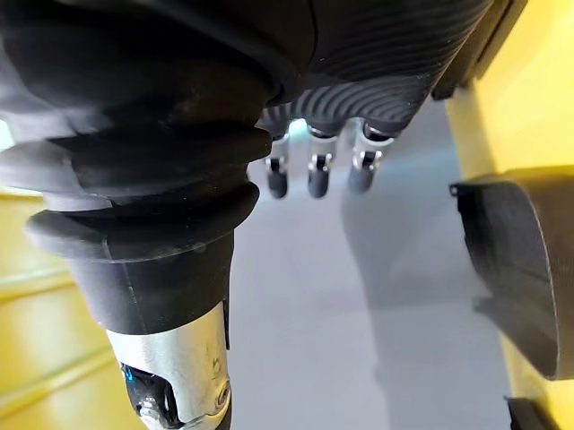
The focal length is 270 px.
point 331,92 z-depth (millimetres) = 85
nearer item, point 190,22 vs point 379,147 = point 190,22
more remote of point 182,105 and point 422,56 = point 422,56
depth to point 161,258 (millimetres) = 65
